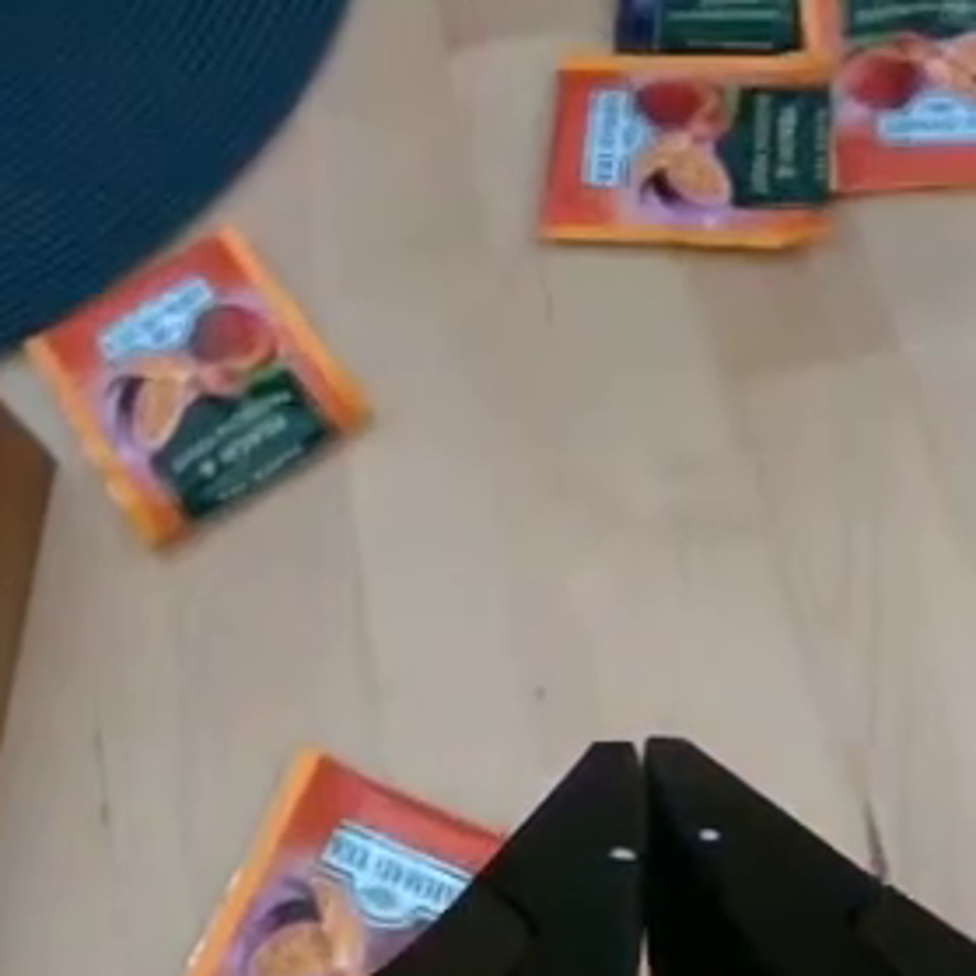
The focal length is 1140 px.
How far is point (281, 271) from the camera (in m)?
0.304
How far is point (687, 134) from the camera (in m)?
0.305
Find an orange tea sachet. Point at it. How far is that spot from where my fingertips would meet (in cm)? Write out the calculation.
Where the fingertips would meet: at (615, 795), depth ≈ 11.0 cm
Orange tea sachet: at (201, 383), depth ≈ 28.8 cm
Forward = object depth − fingertip depth = 28.8 − 11.0 = 17.8 cm
Right of the fingertips ≈ -8.9 cm
Down from the fingertips ≈ -7.4 cm
Straight-line distance = √(forward² + right² + down²) = √(17.8² + (-8.9)² + (-7.4)²) = 21.2 cm
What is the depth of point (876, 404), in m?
0.274
